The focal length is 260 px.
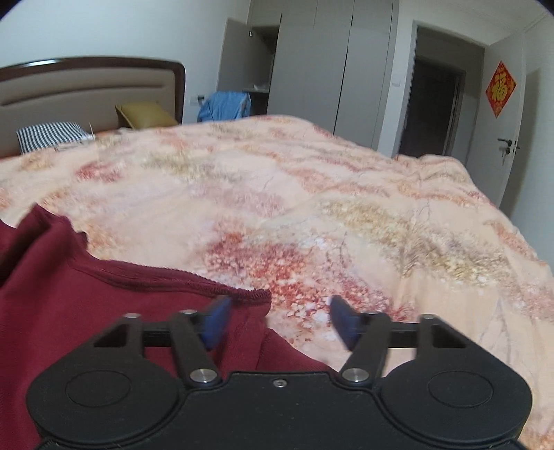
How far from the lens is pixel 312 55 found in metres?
2.291

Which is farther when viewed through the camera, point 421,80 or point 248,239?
point 421,80

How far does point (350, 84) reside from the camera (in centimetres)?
228.5

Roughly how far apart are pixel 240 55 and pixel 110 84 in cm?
189.0

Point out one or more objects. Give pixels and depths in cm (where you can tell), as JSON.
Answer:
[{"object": "bedspread", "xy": [346, 215], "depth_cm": 40.0}, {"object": "olive cushion", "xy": [145, 114], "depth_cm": 144.9}, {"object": "white door", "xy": [509, 121]}, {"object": "dark doorway", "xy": [436, 104], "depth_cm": 313.1}, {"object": "headboard", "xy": [87, 87], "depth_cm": 109.0}, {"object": "striped pillow", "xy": [52, 135]}]

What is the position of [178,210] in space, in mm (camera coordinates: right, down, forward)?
(-150, -40, 361)

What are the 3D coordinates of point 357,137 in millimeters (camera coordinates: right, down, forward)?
(805, -1064, 2500)

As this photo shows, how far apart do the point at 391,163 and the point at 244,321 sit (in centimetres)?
107.8

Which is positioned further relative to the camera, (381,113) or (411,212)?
(381,113)

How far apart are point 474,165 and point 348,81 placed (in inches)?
60.97

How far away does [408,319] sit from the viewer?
0.214 m

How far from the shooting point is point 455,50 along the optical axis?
7.314 feet

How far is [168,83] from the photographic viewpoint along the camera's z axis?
5.590 ft

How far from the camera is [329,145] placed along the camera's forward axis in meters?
1.199

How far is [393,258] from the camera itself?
307mm

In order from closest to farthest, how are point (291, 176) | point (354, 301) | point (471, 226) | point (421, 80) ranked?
point (354, 301), point (471, 226), point (291, 176), point (421, 80)

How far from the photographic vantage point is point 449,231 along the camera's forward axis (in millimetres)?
392

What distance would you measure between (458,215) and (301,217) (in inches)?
14.57
